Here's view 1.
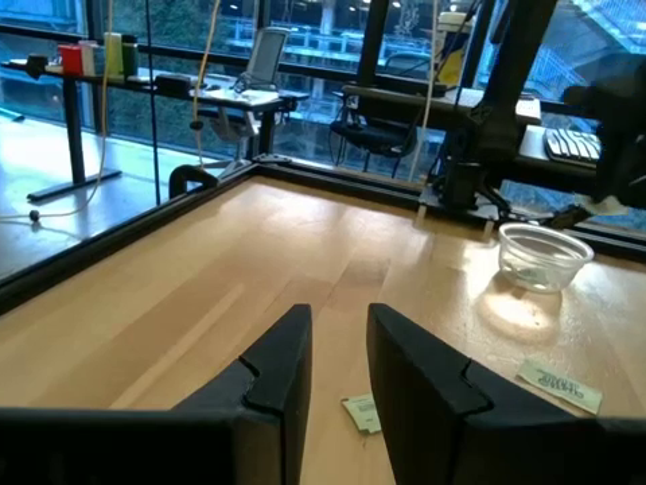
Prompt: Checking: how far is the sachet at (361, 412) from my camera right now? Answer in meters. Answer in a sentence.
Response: In this image, the depth of the sachet at (361, 412) is roughly 0.32 meters.

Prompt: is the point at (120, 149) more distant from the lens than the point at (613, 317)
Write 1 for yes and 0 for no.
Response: 1

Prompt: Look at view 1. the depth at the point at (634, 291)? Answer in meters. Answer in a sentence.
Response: The z-distance from the camera to the point at (634, 291) is 0.59 meters.

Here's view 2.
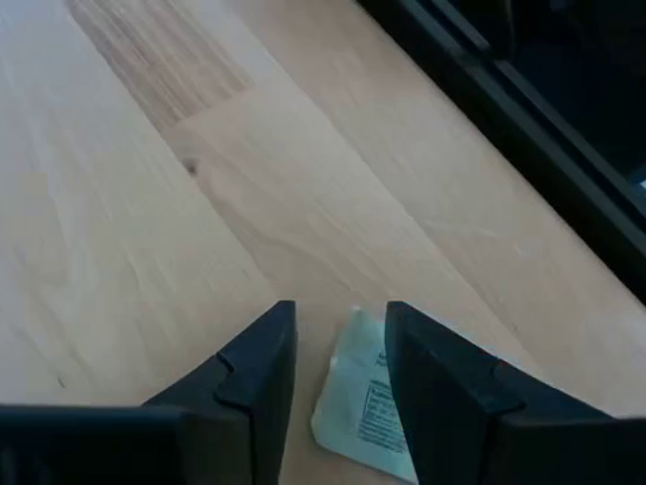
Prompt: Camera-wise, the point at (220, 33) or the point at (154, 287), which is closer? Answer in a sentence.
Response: In the depth comparison of the point at (220, 33) and the point at (154, 287), the closer one is the point at (154, 287).

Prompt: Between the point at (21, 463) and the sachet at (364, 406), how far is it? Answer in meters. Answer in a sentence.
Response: The Euclidean distance from the sachet at (364, 406) to the point at (21, 463) measures 0.08 meters.

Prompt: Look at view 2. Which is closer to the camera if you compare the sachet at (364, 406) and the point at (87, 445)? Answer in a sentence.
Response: Of the sachet at (364, 406) and the point at (87, 445), the shallower in depth is the point at (87, 445).

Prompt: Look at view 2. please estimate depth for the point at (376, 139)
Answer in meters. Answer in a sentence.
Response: Relative to the camera, the point at (376, 139) sits at a depth of 0.13 meters.

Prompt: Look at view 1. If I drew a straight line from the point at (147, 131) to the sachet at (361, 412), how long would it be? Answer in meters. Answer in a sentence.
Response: A string stretched from the point at (147, 131) to the sachet at (361, 412) would measure 3.46 meters.

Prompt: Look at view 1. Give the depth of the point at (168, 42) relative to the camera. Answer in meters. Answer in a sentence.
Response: The distance from the camera to the point at (168, 42) is 2.96 meters.

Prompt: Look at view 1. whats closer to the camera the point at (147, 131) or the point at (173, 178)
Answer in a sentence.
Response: Measured from the camera, the closer of the point at (147, 131) and the point at (173, 178) is the point at (173, 178).

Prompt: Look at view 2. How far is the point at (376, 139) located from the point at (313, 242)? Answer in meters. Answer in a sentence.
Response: Going straight from the point at (376, 139) to the point at (313, 242) covers 0.04 meters.

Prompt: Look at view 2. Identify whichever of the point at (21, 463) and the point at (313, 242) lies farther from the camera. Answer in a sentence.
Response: Of the pair the point at (21, 463) and the point at (313, 242), the one farther out is the point at (313, 242).

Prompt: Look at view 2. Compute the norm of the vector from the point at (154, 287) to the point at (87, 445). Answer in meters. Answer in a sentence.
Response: The straight-line distance between the point at (154, 287) and the point at (87, 445) is 0.07 meters.

